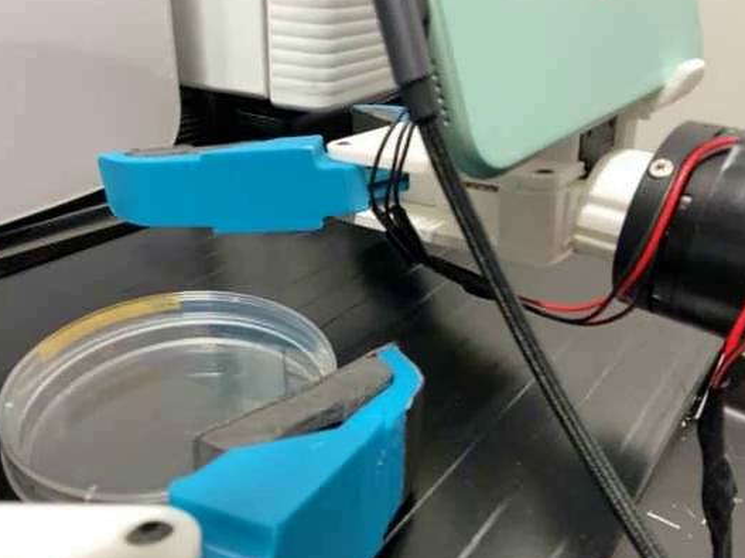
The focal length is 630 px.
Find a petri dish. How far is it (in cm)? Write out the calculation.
Pixel: (118, 413)
Edge pixels: (10, 483), (266, 300)
Size in pixels = √((266 - 10)² + (483 - 300)²) = 315 px
Actual size ≈ 9.1 cm
Distance from the camera = focal length × actual size / size in pixels = 630 × 9.1 / 315 = 18.2 cm
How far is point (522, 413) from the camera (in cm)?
19.8
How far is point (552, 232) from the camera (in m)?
0.183
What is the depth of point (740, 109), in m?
0.477
